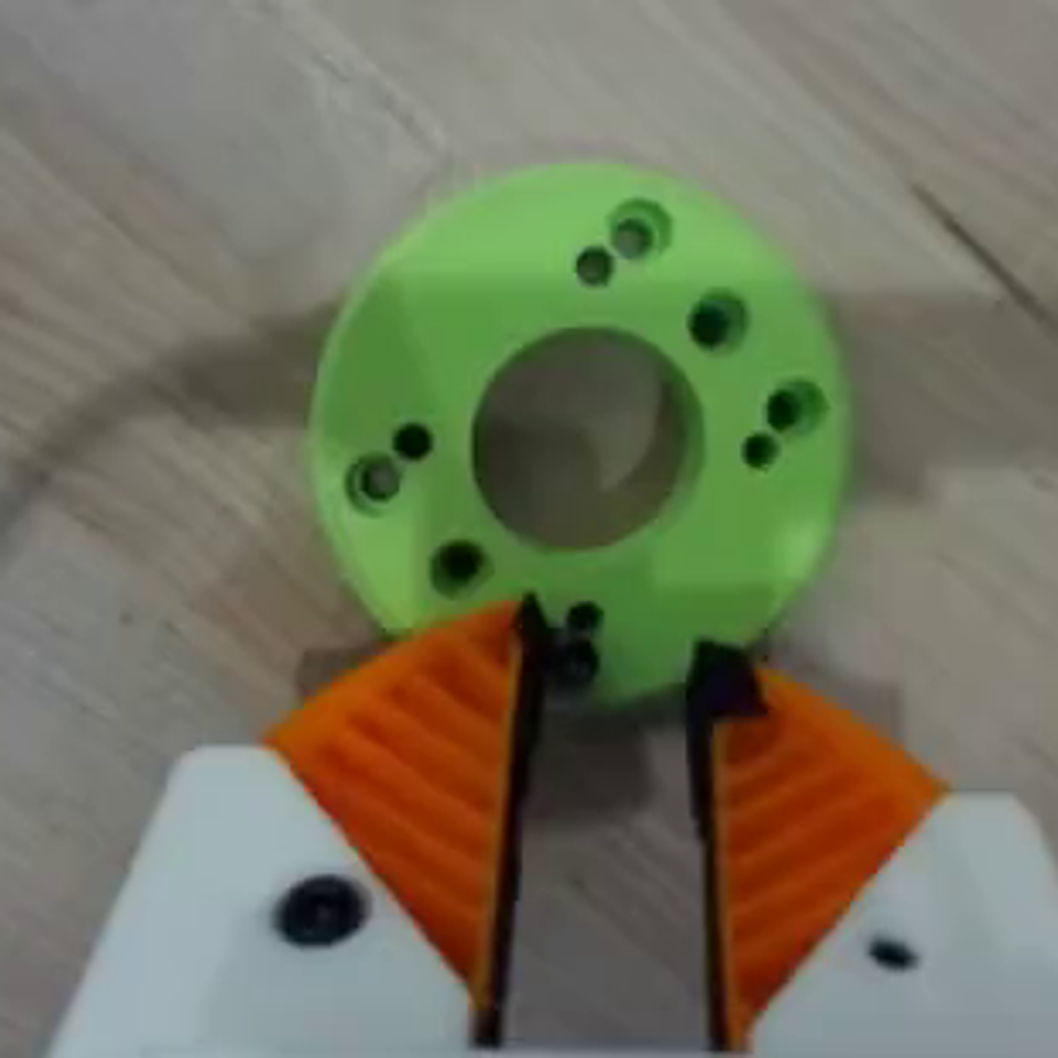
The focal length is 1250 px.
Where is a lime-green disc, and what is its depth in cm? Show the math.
Position in the image: (564, 250)
Edge pixels: (327, 339), (838, 503)
Span in the image = sqrt((838 - 327)**2 + (503 - 339)**2) = 537 px
Real span ~ 8.9 cm
Depth = focal length * real span / span in the image = 1250 * 8.9 / 537 = 20.7 cm
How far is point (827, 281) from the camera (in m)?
0.219
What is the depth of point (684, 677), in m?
0.204
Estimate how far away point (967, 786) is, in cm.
23.6
